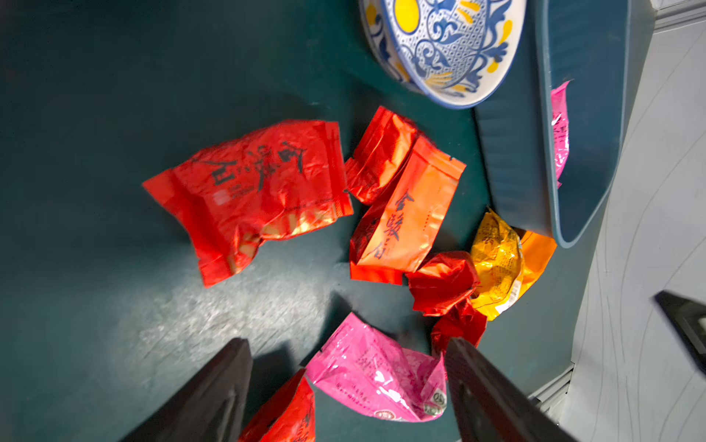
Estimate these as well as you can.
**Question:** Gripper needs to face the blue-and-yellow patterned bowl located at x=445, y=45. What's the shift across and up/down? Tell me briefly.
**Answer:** 0.067 m right and 0.110 m up.

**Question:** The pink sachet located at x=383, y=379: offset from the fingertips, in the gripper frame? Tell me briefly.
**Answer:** Move 0.023 m right, 0.089 m down and 0.045 m forward.

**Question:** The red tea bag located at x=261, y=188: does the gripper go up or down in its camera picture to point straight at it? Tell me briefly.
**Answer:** Up from the camera's view.

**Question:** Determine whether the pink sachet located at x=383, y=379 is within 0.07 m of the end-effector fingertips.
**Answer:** no

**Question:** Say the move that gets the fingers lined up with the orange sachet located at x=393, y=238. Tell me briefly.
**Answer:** The offset is 0.029 m right and 0.001 m up.

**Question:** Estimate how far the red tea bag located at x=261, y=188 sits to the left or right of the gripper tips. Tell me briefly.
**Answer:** 0.042 m left or so.

